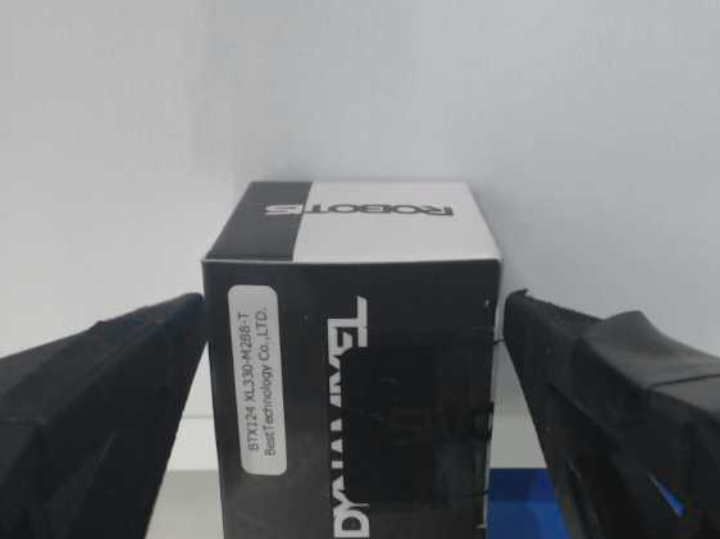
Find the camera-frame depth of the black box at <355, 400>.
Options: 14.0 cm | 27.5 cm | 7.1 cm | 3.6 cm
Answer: 14.0 cm
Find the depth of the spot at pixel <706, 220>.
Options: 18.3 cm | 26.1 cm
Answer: 18.3 cm
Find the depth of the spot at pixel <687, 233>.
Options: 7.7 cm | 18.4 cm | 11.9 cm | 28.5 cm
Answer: 18.4 cm
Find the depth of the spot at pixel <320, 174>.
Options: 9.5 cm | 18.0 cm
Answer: 18.0 cm
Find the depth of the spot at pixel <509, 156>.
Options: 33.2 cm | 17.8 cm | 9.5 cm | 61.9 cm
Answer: 17.8 cm
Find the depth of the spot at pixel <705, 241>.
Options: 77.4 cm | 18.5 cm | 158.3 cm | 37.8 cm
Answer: 18.5 cm
